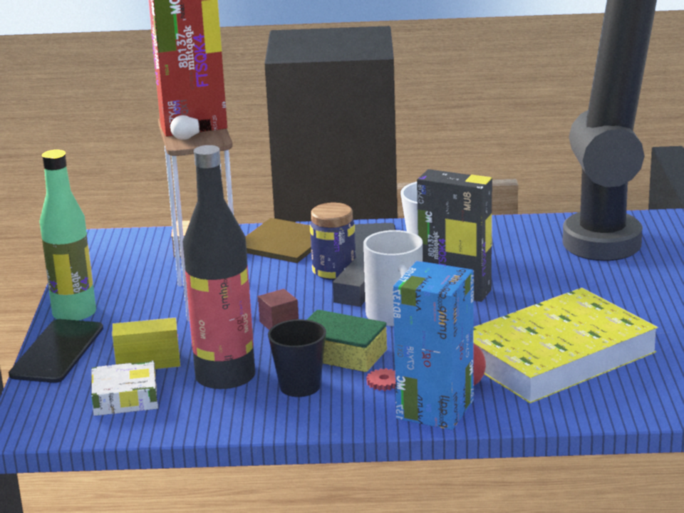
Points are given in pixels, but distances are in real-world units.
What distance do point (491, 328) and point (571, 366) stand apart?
0.408ft

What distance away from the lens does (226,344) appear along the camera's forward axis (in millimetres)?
1778

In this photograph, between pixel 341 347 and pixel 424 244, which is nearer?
pixel 341 347

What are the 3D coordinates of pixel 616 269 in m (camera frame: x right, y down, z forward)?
(0.388, 0.019, 2.064)

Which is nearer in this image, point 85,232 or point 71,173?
point 85,232

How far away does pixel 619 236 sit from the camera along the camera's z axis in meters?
2.082

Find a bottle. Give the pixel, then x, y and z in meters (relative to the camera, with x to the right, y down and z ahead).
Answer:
(65, 244), at (-0.367, -0.016, 1.937)

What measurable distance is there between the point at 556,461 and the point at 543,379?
1.506 m

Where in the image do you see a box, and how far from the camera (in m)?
[124,388], 1.756 m

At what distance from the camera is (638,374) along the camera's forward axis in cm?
179.7

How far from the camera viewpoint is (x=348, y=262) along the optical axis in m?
2.059

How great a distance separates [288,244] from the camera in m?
2.163

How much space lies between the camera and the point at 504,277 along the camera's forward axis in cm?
205.5

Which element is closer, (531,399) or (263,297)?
(531,399)

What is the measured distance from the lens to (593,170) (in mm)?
2036

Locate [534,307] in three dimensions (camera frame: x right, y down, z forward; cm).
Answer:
(24.8, 6.6, 189.2)

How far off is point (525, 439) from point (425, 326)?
0.178 m

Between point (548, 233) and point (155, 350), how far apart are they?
2.160ft

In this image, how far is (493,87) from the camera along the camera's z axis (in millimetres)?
5505
